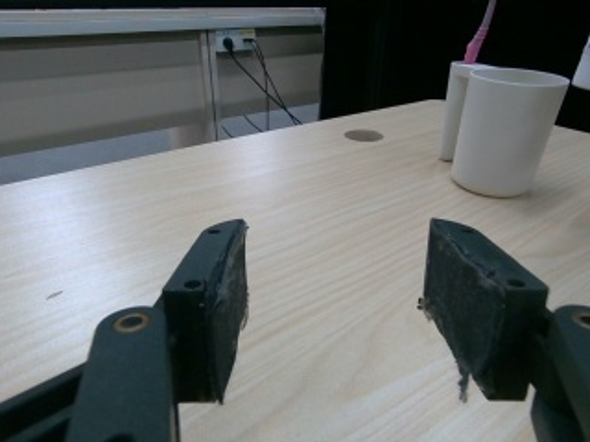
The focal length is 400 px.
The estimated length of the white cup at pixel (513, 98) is 118 millimetres.
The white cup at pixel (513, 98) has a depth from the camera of 304 millimetres.
